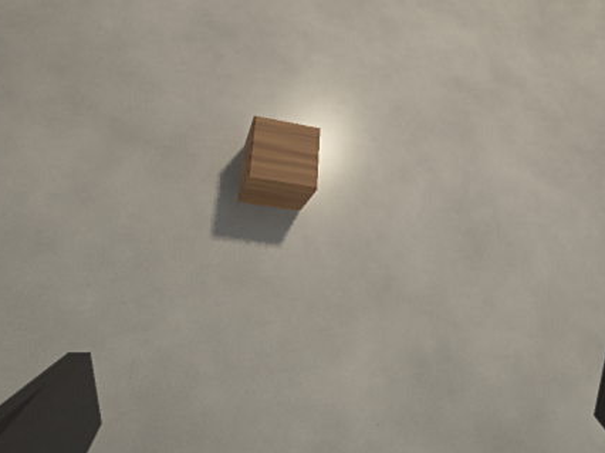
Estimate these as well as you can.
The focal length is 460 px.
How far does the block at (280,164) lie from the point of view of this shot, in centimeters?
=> 23.0 cm.
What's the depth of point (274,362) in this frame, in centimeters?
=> 23.8 cm.
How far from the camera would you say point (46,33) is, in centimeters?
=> 25.5 cm.
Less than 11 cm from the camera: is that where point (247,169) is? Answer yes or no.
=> No.
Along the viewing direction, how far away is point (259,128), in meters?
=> 0.233 m.
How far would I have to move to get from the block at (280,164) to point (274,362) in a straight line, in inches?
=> 4.0 in.
